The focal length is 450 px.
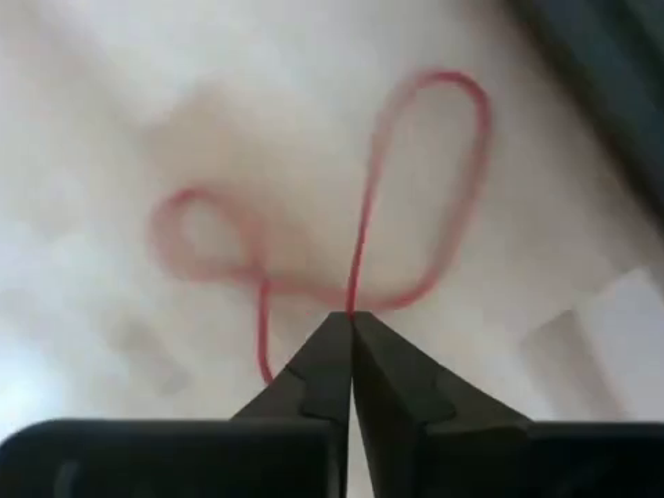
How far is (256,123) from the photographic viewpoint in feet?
0.415

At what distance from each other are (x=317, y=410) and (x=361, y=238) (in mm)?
75

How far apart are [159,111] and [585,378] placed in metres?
0.146

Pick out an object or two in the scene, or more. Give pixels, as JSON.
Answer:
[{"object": "red band", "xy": [357, 282]}]

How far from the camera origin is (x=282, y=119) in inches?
4.95

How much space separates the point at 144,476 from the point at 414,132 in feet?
0.354

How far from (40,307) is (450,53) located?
0.490 feet

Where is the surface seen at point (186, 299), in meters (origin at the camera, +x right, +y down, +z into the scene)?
(-0.046, 0.016, 0.140)

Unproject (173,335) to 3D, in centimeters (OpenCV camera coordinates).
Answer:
(-5.1, 2.8, 14.3)

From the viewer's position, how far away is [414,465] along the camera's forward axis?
0.063 m

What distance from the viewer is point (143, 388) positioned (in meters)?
0.148

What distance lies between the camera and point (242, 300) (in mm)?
138

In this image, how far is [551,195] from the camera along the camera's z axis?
0.406 ft

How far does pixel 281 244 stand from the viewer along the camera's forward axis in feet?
0.437

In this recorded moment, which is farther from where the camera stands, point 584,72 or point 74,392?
point 74,392

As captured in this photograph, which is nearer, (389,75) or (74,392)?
(389,75)

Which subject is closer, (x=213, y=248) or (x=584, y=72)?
(x=584, y=72)

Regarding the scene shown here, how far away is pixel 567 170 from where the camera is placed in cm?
12.2
